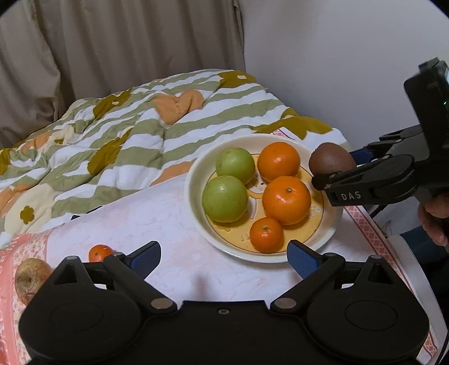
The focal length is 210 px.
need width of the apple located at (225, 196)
0.051 m
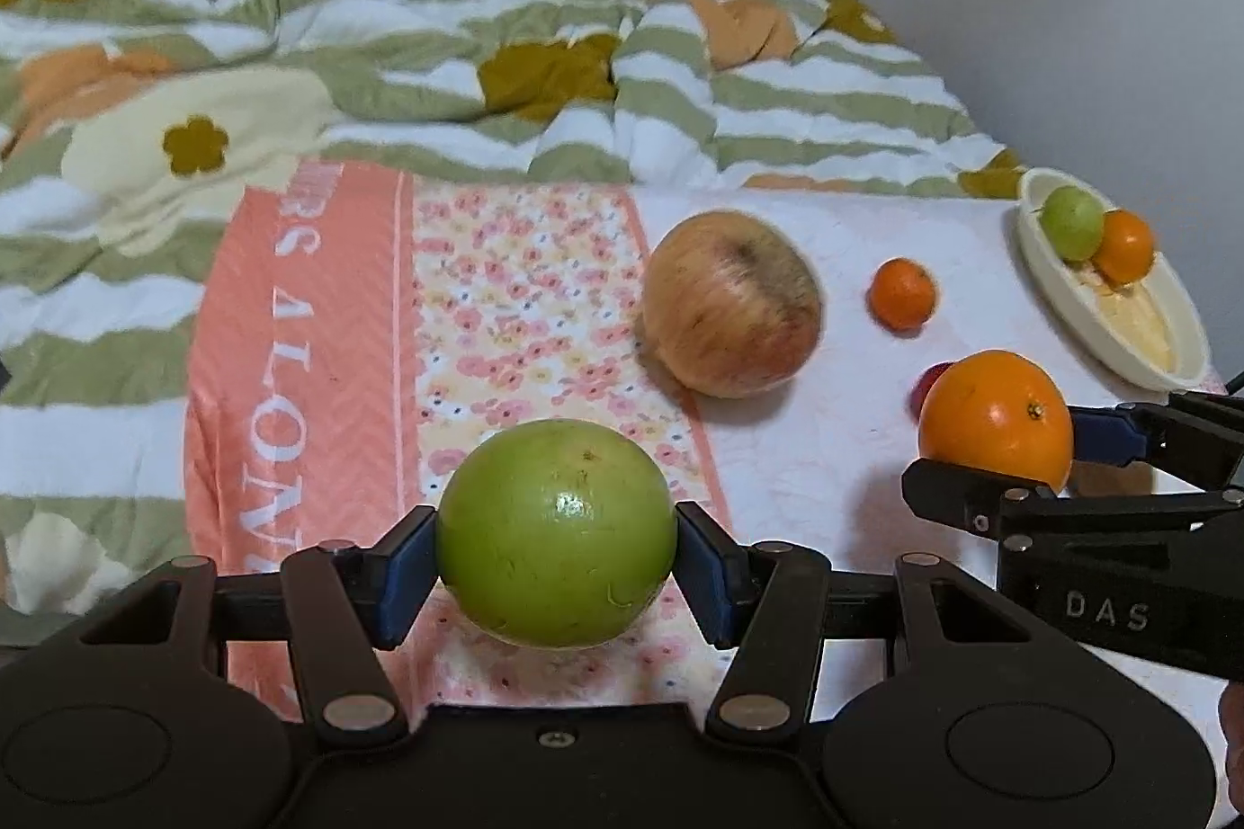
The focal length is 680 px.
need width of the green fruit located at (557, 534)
0.048 m
